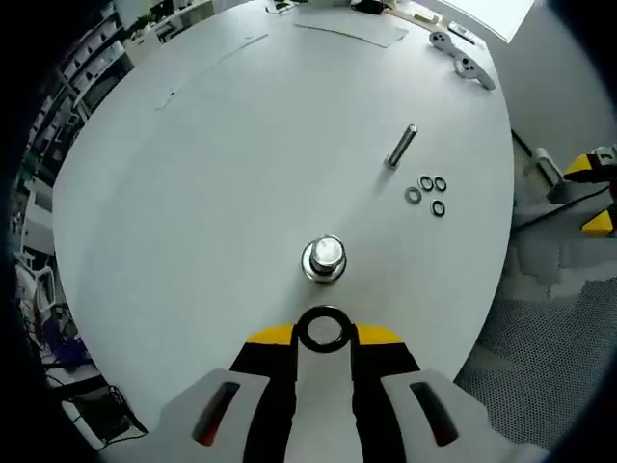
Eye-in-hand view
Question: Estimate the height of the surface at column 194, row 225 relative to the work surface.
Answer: 0 mm.

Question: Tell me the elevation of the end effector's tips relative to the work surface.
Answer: 48 mm.

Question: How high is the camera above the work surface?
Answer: 180 mm.

